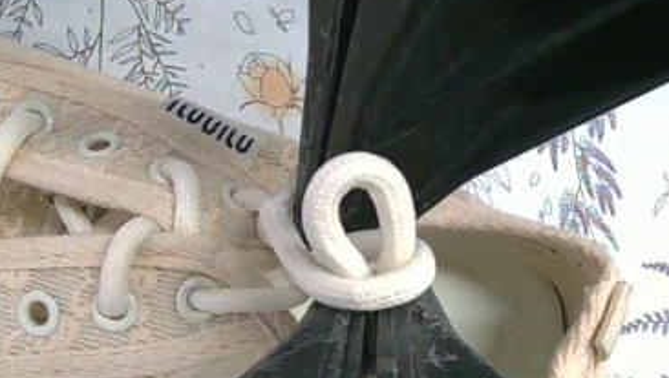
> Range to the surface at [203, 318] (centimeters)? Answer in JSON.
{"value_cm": 15.5}
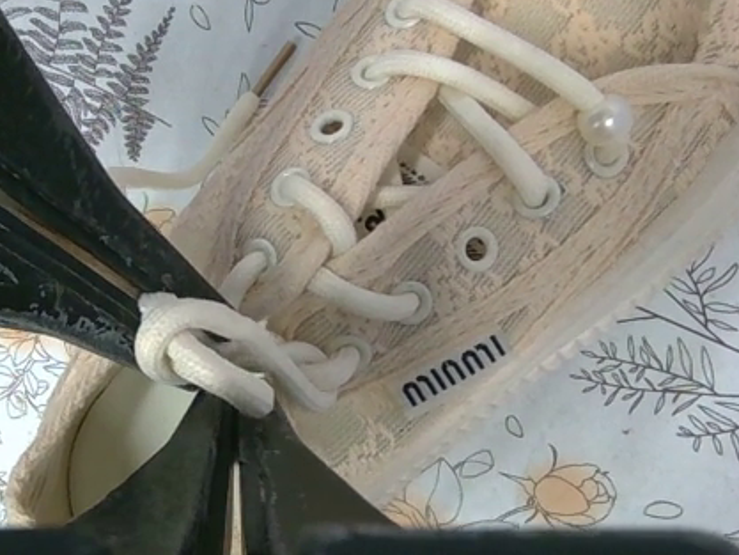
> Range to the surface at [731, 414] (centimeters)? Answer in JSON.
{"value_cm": 19.9}
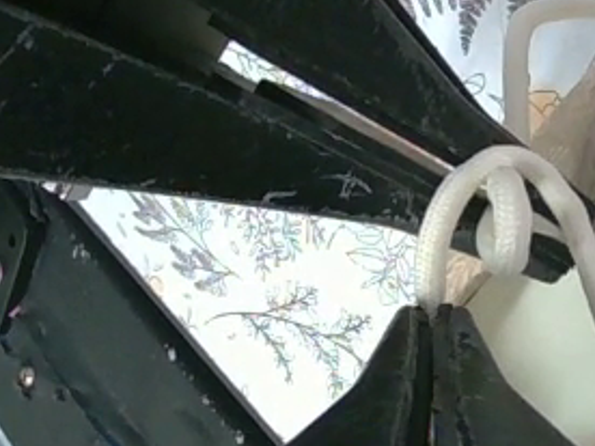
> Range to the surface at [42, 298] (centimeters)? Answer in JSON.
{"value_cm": 46.1}
